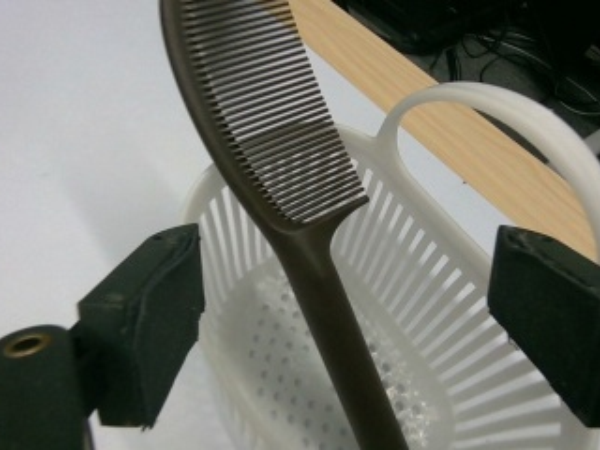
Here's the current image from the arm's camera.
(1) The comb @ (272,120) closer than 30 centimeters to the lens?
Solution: Yes
